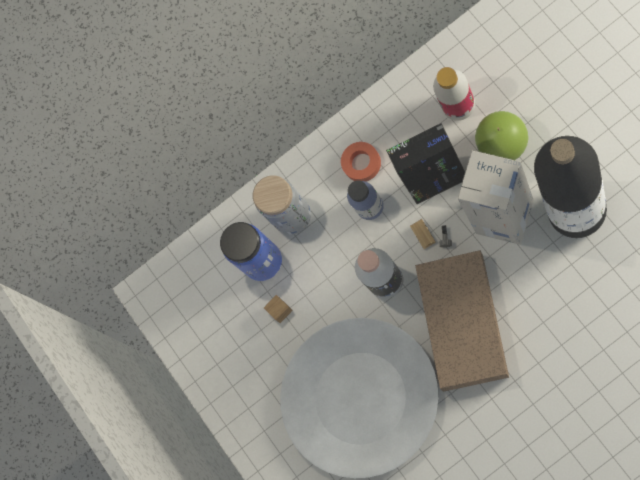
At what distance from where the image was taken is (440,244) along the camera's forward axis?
229.5 cm

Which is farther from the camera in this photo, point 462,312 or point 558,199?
point 462,312

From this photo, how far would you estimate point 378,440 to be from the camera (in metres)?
2.26

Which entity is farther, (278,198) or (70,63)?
(70,63)

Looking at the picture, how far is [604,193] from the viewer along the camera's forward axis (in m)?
2.20

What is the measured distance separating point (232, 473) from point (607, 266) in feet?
2.79

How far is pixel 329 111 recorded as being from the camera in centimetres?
306.1

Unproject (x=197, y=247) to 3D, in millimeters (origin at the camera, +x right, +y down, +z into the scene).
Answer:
(-194, 12, 2399)

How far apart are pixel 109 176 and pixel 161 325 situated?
0.82m

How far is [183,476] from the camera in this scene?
7.777 feet

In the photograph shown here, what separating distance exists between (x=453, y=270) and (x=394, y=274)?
0.09 m

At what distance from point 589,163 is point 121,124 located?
54.19 inches

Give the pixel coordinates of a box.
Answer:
[496,197]

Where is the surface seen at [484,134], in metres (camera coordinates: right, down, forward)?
(0.245, -0.157, 2.265)

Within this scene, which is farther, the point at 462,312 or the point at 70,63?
the point at 70,63

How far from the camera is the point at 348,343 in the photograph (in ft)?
7.54

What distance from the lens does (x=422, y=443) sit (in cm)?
222.8

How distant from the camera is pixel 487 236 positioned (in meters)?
2.30
